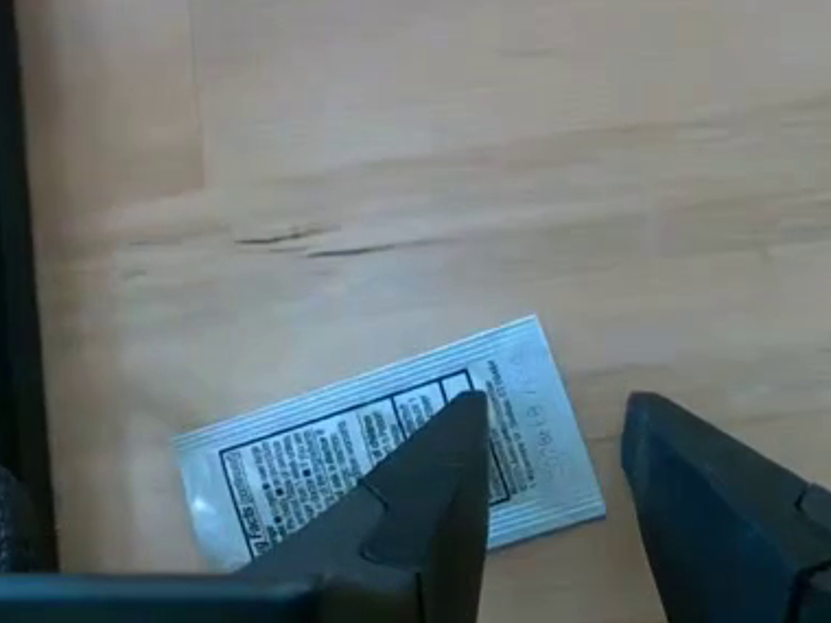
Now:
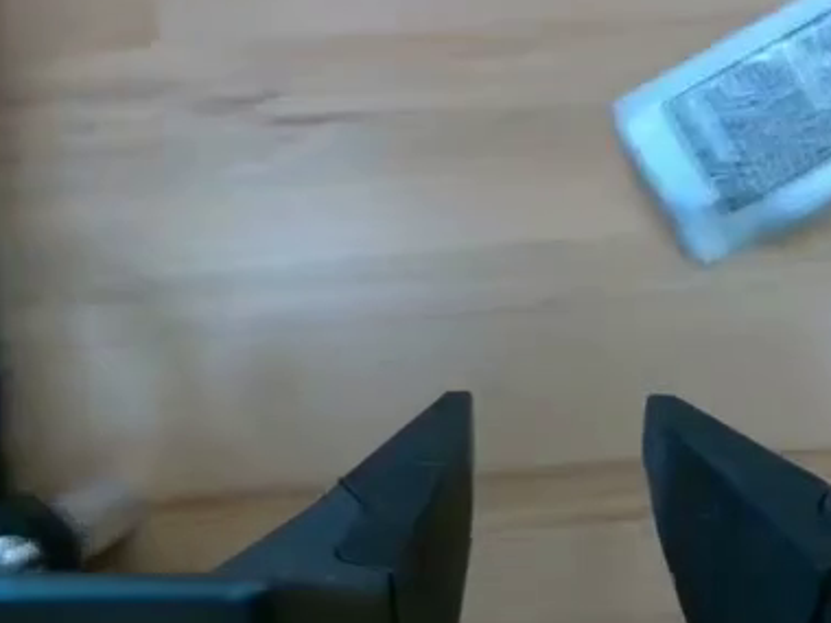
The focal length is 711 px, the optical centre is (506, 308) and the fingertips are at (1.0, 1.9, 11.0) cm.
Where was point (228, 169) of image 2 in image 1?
[274, 303]
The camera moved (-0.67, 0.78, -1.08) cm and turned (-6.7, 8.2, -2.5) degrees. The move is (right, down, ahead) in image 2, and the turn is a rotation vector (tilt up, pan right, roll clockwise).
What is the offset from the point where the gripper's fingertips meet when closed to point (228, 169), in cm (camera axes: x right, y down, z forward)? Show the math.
Match in image 1: (274, 303)
Lens distortion: small
With the camera's turn undone = (274, 303) rotated by (6.7, -8.2, 2.5) degrees = (155, 203)
Parallax in x = 155 − 228 = -73 px
Pixels from centre = 155 − 506 = -351 px
Depth = (focal length × move right − pixels from centre × move ahead) ÷ parallax = (711 × (-0.67) − (-351) × (-1.08)) ÷ (-73) = (-476.37 − 379.08) ÷ (-73) = -855.45 ÷ (-73) = 11.7 cm
Right of the camera = (x − centre x) × depth ÷ focal length = (228 − 506) × 11.7 ÷ 711 = -4.6 cm
Down from the camera = (y − centre y) × depth ÷ focal length = (169 − 308) × 11.7 ÷ 711 = -2.3 cm
From the fingertips = (right, down, depth) − fingertips = (-4.6, -2.3, 11.7) − (1.0, 1.9, 11.0) = (-5.6, -4.2, 0.7) cm
Between the fingers? no
